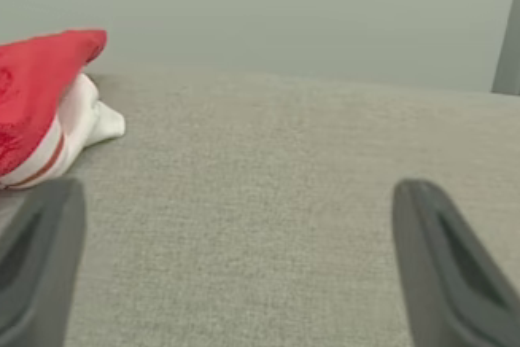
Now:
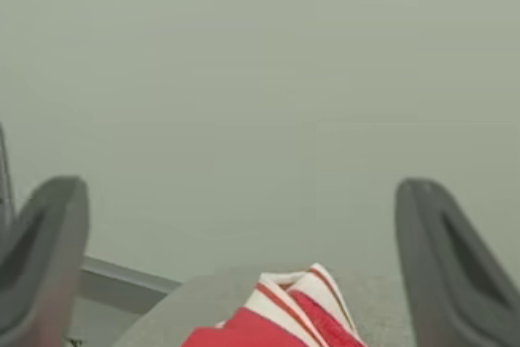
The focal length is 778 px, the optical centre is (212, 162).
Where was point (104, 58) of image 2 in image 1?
out of view
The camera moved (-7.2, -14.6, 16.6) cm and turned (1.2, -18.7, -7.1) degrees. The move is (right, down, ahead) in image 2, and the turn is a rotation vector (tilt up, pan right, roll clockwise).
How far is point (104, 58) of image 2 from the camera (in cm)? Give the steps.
Same point in image 1: out of view, so can't triangulate
Estimated depth ≈ 80.0 cm
